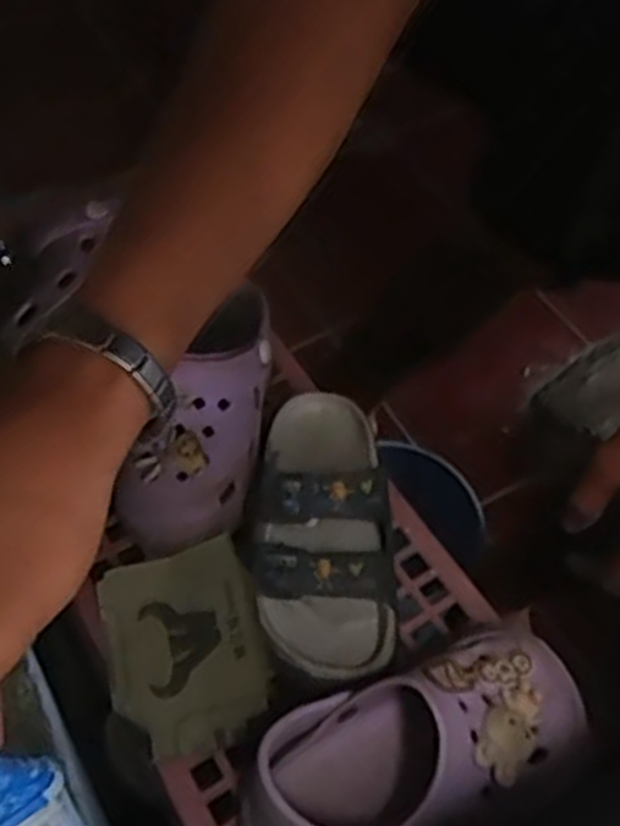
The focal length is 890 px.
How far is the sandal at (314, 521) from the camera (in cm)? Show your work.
Opposite edges: (310, 392), (333, 686)
Real size ≈ 17.7 cm
Apparent size = sqrt((333 - 310)^2 + (686 - 392)^2) = 295 px
Depth = focal length * real size / apparent size = 890 * 17.7 / 295 = 53.4 cm
